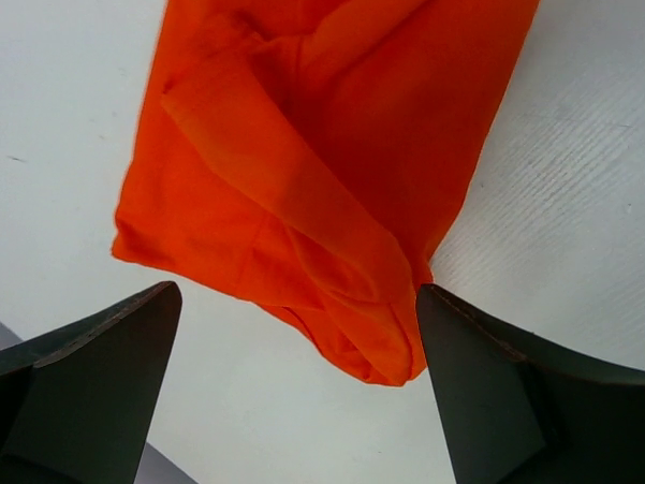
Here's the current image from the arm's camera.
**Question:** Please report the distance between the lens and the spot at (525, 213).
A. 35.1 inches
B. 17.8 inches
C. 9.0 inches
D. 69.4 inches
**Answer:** C. 9.0 inches

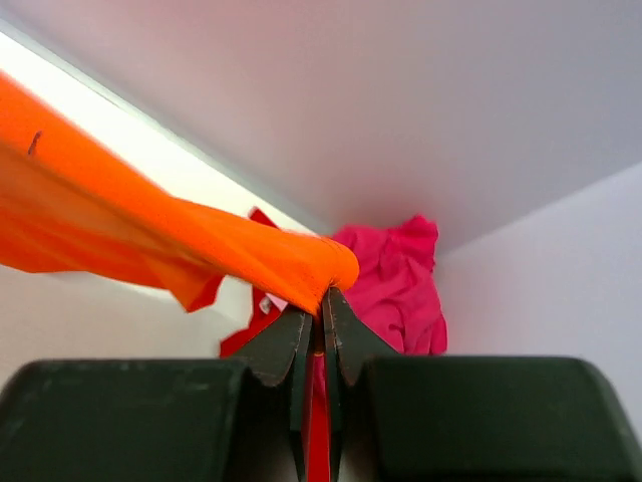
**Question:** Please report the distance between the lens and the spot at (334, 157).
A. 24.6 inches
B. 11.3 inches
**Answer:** A. 24.6 inches

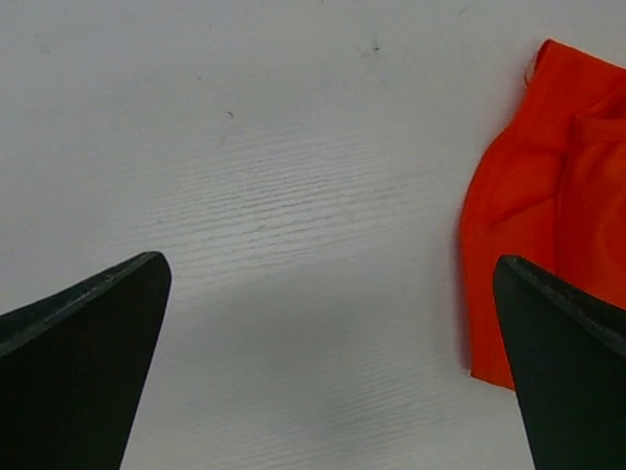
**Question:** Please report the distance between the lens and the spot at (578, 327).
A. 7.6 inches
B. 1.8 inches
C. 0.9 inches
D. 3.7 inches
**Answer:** D. 3.7 inches

